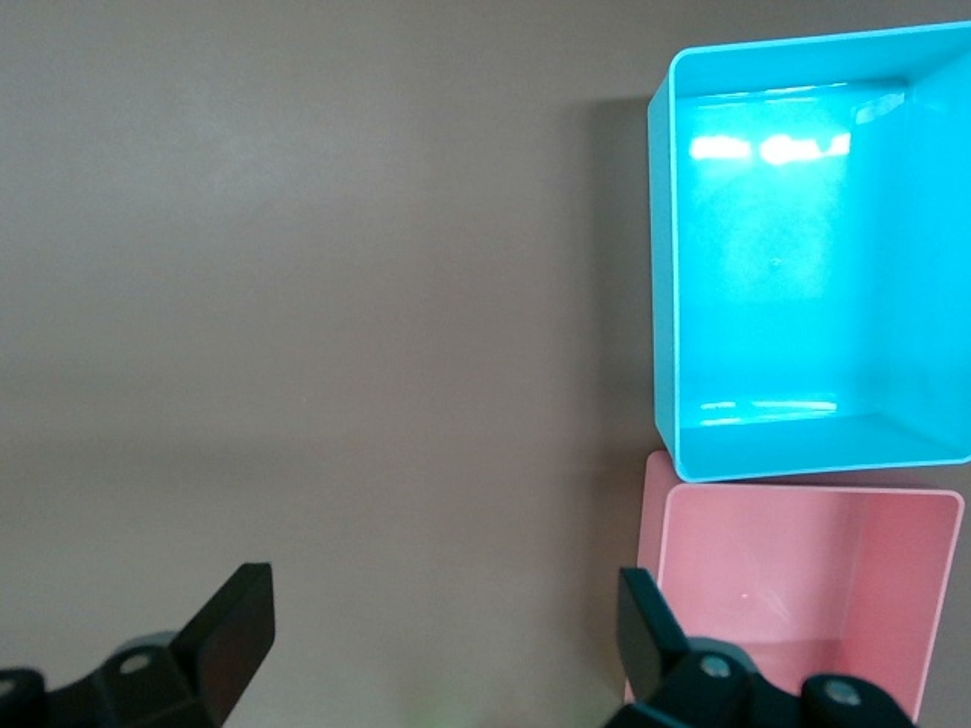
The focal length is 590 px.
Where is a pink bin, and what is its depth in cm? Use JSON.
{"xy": [821, 577], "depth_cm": 55.6}
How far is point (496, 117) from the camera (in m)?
0.448
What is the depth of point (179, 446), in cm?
51.8
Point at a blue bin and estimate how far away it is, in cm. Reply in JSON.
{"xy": [810, 158], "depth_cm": 47.8}
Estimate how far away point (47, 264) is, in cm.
48.0
